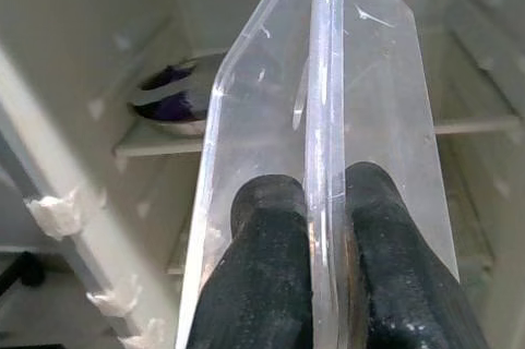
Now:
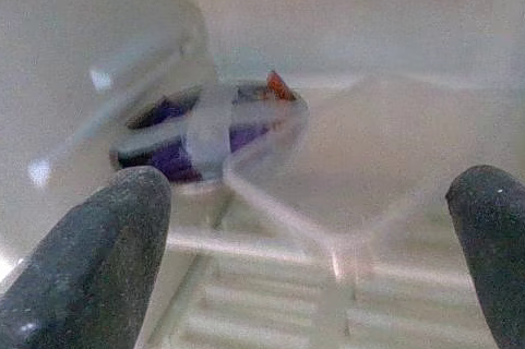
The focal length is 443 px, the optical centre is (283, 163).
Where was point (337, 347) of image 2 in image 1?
hidden
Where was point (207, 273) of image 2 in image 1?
hidden
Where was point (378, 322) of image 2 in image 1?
hidden
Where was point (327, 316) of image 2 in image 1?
hidden
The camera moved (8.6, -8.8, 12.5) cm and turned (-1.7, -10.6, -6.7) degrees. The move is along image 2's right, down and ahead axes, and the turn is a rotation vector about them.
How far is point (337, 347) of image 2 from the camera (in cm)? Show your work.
In image 1: hidden, so can't triangulate
Estimated depth ≈ 37.7 cm
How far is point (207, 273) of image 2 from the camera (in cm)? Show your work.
In image 1: hidden, so can't triangulate
Estimated depth ≈ 47.0 cm
